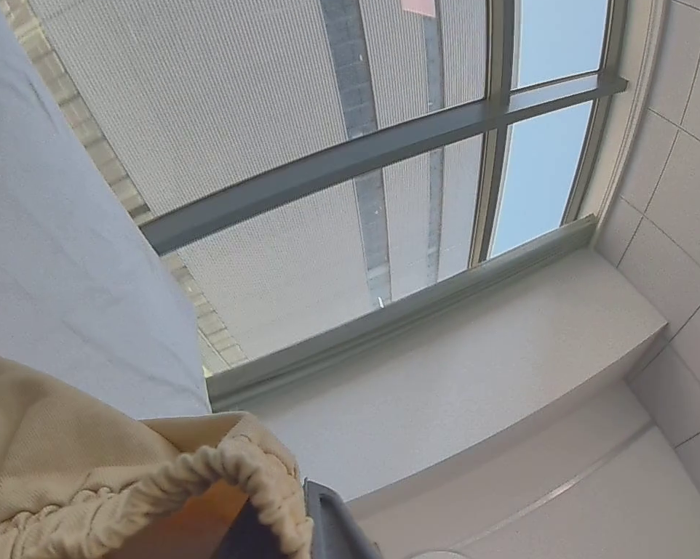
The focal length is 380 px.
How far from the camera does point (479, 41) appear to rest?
4.865 feet

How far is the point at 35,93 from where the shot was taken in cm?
69.8

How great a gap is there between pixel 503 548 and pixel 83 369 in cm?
259.5

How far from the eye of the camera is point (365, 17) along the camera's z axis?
47.89 inches

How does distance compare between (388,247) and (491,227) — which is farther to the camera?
(491,227)

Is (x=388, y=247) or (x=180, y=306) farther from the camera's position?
(x=388, y=247)

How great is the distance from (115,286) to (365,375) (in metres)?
1.565

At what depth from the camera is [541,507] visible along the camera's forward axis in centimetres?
216.1

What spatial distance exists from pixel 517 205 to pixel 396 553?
2.310 metres

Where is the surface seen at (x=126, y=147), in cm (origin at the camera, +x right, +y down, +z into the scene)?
(-77.9, -48.5, 116.0)

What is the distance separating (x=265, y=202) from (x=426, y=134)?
73.0 centimetres

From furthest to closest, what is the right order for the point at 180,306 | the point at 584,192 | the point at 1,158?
the point at 584,192 > the point at 180,306 > the point at 1,158

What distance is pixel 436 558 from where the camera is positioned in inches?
79.60

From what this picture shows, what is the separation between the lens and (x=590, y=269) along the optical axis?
2497mm

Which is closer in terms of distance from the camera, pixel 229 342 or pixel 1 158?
pixel 1 158

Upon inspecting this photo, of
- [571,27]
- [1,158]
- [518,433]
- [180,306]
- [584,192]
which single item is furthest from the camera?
[584,192]

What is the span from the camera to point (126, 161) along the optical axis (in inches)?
47.05

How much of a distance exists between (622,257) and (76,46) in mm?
3177

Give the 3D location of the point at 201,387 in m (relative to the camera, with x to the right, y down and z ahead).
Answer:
(-0.523, 0.387, 1.251)

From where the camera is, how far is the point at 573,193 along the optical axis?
249.2cm

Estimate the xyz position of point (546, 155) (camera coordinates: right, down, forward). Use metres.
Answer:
(1.190, -0.740, 2.132)

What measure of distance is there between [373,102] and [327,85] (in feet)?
0.737

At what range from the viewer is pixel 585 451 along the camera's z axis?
234.2 cm
